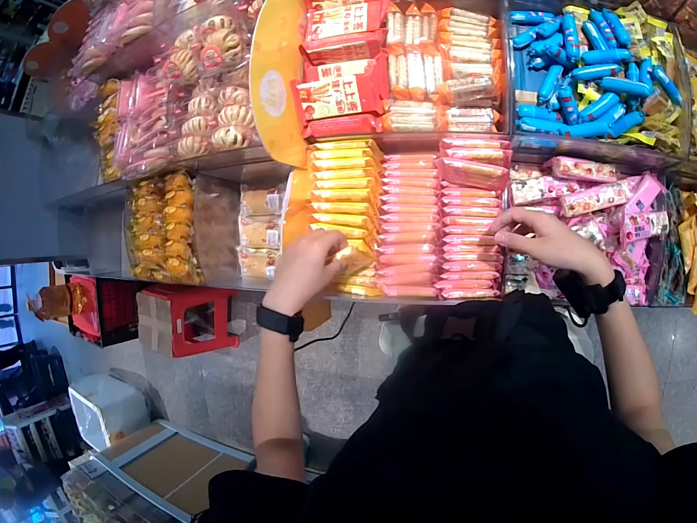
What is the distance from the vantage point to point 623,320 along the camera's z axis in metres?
0.27

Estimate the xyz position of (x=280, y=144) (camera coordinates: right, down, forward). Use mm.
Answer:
(-96, -157, 436)

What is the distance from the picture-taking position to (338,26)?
0.41 metres

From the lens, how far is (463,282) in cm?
50.1

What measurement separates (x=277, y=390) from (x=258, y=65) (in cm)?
38.7

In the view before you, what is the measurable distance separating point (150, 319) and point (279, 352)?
122.4 cm

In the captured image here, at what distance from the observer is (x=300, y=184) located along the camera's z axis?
0.51 metres

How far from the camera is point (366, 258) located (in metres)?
0.51

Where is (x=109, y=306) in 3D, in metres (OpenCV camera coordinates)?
(-1.134, 0.188, 1.283)

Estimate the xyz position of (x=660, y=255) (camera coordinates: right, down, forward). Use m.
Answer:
(0.517, -0.016, 0.390)

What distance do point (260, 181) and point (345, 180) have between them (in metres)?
0.36

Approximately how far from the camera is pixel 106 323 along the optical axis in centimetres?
127.9

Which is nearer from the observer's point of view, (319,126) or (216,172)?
(319,126)

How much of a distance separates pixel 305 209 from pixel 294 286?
158mm

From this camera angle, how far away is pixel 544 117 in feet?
1.31

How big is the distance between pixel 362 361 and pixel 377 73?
48.36 inches

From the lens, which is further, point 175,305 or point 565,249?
point 175,305

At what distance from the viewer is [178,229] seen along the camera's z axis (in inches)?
25.82

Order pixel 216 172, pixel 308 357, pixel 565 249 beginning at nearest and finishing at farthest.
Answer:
pixel 565 249 < pixel 216 172 < pixel 308 357

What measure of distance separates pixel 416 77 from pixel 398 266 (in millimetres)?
294

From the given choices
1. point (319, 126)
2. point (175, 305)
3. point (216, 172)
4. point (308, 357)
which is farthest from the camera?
point (308, 357)

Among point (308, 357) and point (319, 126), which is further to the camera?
point (308, 357)

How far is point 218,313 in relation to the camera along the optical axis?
149.2cm
